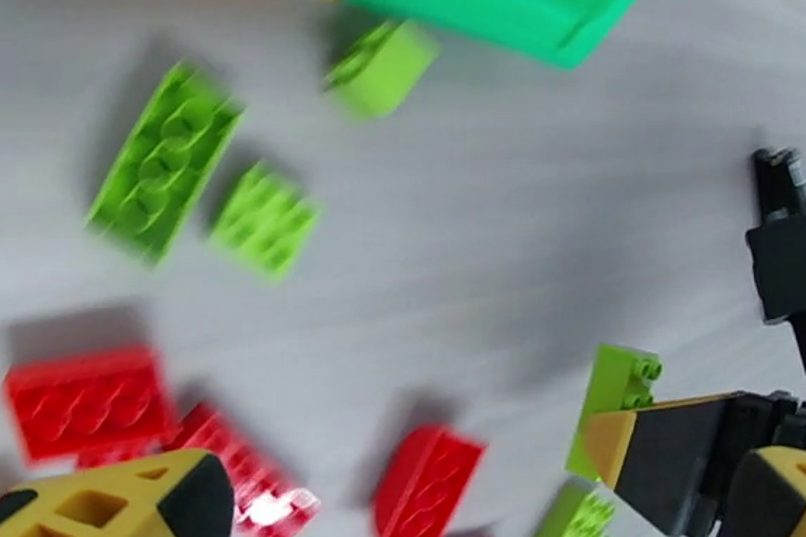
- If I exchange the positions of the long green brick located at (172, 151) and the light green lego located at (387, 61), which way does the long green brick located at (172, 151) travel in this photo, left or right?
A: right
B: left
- A: right
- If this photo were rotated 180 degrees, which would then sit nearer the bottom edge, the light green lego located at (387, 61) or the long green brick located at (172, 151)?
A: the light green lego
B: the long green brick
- A: the light green lego
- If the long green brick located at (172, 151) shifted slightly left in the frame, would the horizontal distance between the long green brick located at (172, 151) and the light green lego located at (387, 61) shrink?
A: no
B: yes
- A: no
